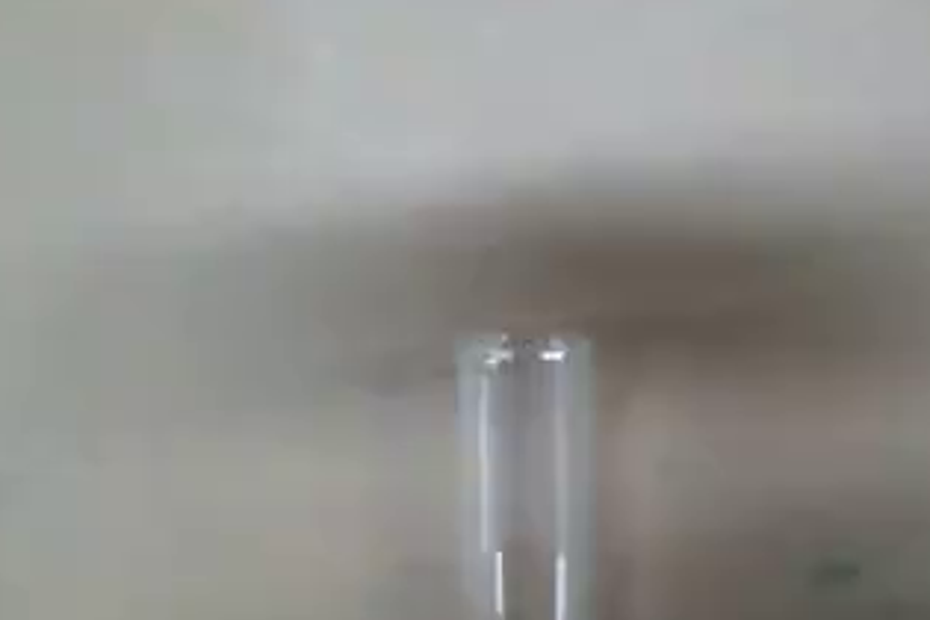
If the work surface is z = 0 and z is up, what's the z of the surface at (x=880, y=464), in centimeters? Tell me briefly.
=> Its height is 0.0 cm.
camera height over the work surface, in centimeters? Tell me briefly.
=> The camera is at 16.3 cm.
